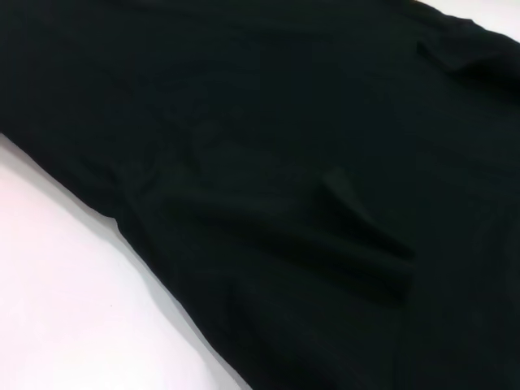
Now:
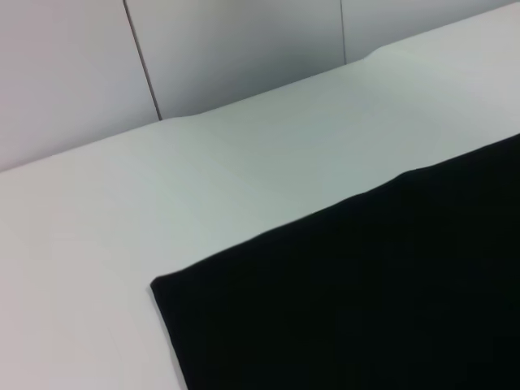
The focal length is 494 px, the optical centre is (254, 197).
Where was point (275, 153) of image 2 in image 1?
out of view
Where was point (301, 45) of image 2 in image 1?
out of view
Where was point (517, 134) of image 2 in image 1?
out of view
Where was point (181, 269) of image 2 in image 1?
out of view
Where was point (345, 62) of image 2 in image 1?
out of view
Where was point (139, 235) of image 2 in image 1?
out of view
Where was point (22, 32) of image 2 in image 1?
out of view
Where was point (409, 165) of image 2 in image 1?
out of view
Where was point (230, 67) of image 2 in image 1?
out of view
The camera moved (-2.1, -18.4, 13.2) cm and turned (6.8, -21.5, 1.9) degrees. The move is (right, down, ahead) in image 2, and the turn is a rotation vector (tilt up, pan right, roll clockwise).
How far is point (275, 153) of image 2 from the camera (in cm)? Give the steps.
Match in image 1: out of view, so can't triangulate
Depth by eye: about 59.4 cm
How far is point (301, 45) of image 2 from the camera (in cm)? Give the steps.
Match in image 1: out of view, so can't triangulate
Depth by eye: about 75.6 cm
